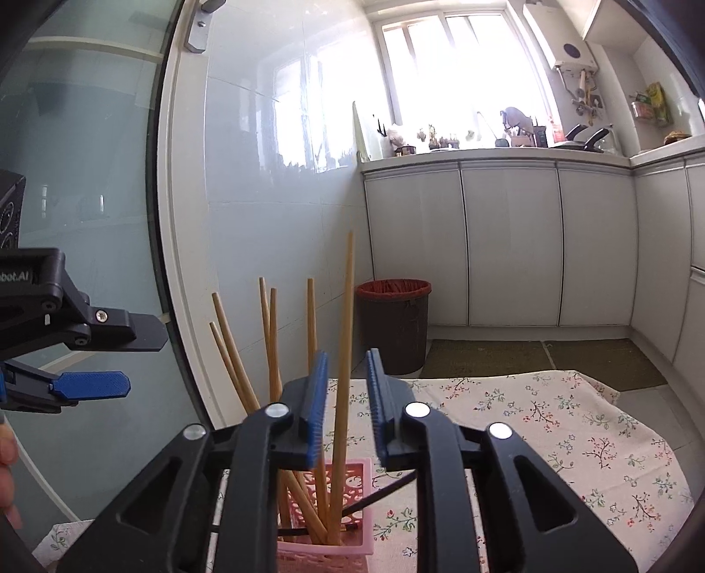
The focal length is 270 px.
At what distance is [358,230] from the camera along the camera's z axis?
1039mm

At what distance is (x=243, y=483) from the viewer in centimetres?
4.8

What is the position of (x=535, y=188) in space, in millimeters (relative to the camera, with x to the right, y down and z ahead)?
(693, -384, 775)

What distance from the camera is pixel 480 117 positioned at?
4.233 feet

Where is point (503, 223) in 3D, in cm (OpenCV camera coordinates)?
(57.9, -25.7, 86.9)

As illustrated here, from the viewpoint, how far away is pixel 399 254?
1.09m

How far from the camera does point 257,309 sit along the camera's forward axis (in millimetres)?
569

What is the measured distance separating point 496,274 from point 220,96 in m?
1.04

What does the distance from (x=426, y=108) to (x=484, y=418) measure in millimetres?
1802

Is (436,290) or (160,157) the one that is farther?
(436,290)

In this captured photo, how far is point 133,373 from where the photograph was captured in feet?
0.76

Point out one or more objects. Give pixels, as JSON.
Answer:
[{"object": "holder", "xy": [352, 541]}, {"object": "upright wooden chopstick", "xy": [346, 326]}]

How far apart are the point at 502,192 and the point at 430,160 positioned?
0.30 m

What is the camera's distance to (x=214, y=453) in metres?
0.06

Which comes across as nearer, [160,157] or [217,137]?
[160,157]

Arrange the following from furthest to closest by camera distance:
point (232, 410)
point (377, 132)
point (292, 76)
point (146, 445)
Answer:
point (377, 132) → point (292, 76) → point (232, 410) → point (146, 445)

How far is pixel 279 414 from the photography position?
7.5cm

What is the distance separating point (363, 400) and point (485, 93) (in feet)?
6.17
